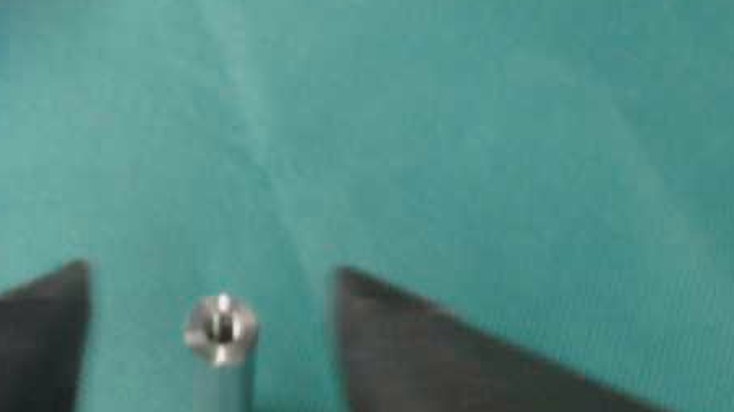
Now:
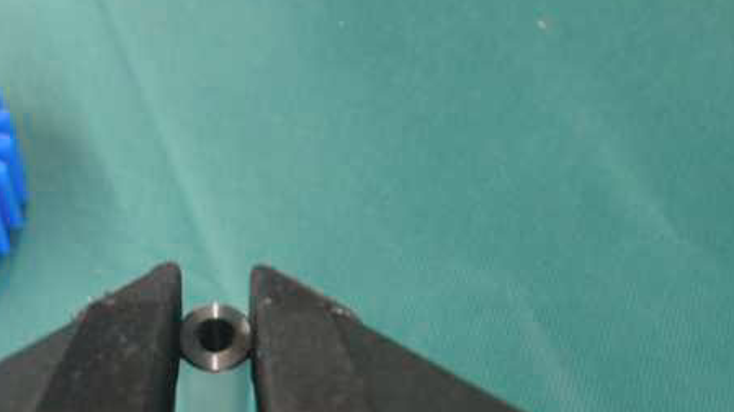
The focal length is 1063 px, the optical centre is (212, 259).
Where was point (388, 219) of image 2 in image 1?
[439, 7]
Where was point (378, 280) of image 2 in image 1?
[427, 78]
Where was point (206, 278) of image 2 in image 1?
[213, 72]
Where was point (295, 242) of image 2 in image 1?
[323, 32]
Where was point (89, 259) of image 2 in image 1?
[66, 46]
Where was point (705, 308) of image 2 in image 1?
out of view
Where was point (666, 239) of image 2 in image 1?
out of view
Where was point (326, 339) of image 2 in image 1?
on the gripper
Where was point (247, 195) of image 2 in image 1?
out of view
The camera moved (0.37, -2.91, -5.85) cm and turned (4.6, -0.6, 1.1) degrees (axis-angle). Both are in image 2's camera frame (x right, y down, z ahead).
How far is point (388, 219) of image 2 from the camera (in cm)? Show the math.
Match in image 1: (439, 7)
Lens distortion: small
Corrected for the turn = (439, 7) rotated by (-4.6, 0.6, -1.1) degrees = (443, 91)
Shift in y = 91 - 219 = -128 px
Pixels from centre = 91 - 259 = -168 px
Depth = (focal length × move down - pixels from centre × move ahead) / shift = (1063 × (-2.91) - (-168) × (-5.85)) / (-128) = (-3093.33 - 982.8) / (-128) = -4076.13 / (-128) = 31.8 cm
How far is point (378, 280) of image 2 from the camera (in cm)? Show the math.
Match in image 1: (427, 78)
Lens distortion: small
Corrected for the turn = (427, 78) rotated by (-4.6, 0.6, -1.1) degrees = (434, 160)
Shift in y = 160 - 280 = -120 px
Pixels from centre = 160 - 259 = -99 px
Depth = (focal length × move down - pixels from centre × move ahead) / shift = (1063 × (-2.91) - (-99) × (-5.85)) / (-120) = (-3093.33 - 579.15) / (-120) = -3672.48 / (-120) = 30.6 cm
